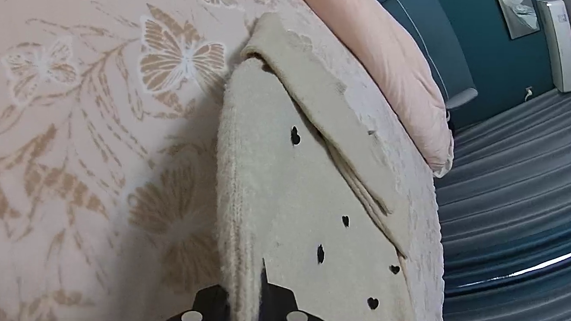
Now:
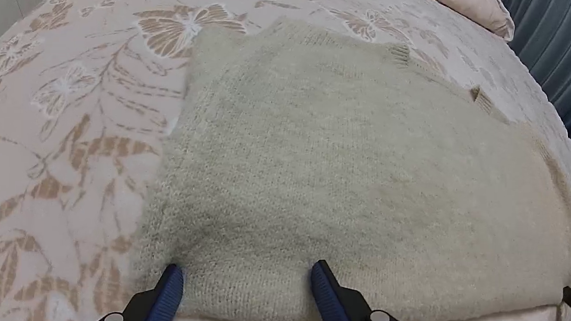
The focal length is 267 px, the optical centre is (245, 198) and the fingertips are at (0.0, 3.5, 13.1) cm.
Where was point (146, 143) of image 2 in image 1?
[101, 201]
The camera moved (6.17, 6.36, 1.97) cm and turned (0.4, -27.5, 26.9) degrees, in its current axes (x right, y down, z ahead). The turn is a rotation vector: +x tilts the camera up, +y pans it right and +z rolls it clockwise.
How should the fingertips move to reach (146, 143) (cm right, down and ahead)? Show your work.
Match in image 1: (101, 201)
Lens distortion: noticeable, but triangulation still works here
Corrected for the turn = (101, 201) rotated by (-0.4, 27.5, -26.9) degrees = (252, 232)
Parallax in x = 252 - 146 = 106 px
Pixels from centre = 252 - 245 = 7 px
Depth = (focal length * move right - pixels from centre * move ahead) / parallax = (267 * 6.17 - 7 * 1.97) / 106 = (1647.39 - 13.79) / 106 = 1633.6 / 106 = 15.4 cm
Right of the camera ~ -6.1 cm
Down from the camera ~ -3.4 cm
Offset = (right, down, depth) - fingertips = (-6.1, -3.4, 15.4) - (0.0, 3.5, 13.1) = (-6.1, -6.9, 2.3) cm
Is that point where the fingertips would close? no
